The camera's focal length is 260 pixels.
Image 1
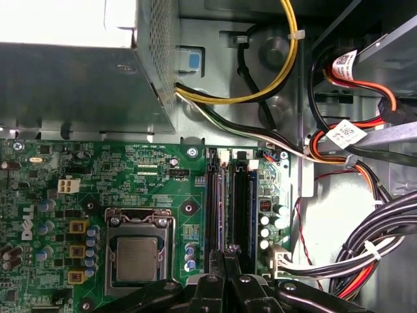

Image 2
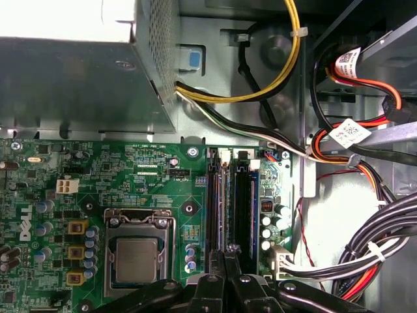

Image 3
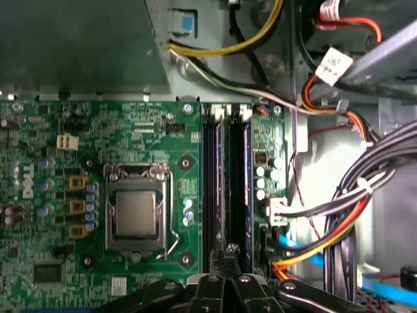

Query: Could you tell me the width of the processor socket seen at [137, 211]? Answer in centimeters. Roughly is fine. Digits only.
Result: 3
